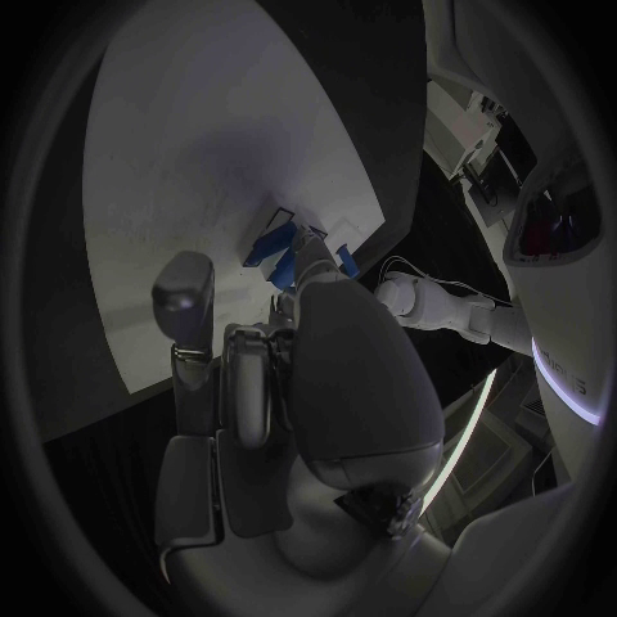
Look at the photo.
> From where this photo was taken, how far away is the surface at [219, 247]?
12.3cm.
> Please tell me the depth of the surface at [223, 196] as seen from the camera.
9.2cm.
> Is the surface at [174, 250] farther from the camera than the surface at [361, 199], or is it the other way around?
The surface at [361, 199].
> Report the depth value at the surface at [392, 196].
25.2cm.
> Tell which is farther away: the surface at [348, 171] or the surface at [163, 390].
The surface at [163, 390].
> How far apart, point to point, are the surface at [163, 390] and the surface at [219, 247]?
37.5cm.
